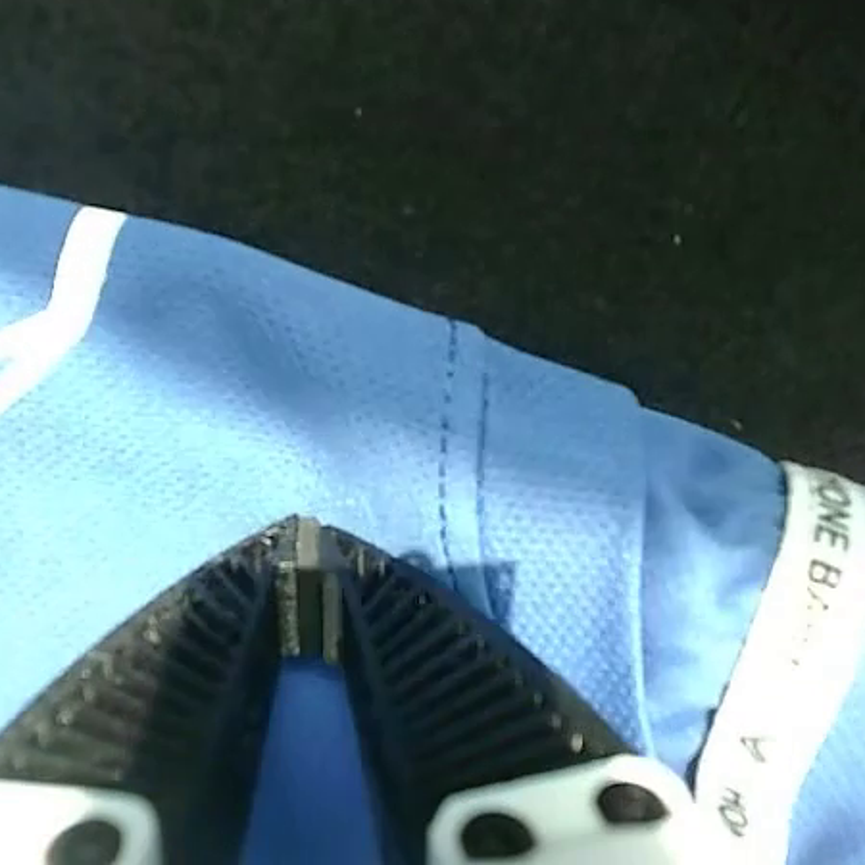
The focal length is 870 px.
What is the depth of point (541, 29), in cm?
12.3
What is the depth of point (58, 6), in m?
0.124
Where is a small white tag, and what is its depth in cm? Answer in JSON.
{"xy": [804, 648], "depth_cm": 12.3}
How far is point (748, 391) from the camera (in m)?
0.135
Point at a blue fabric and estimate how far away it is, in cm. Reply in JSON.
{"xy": [239, 393], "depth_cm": 12.3}
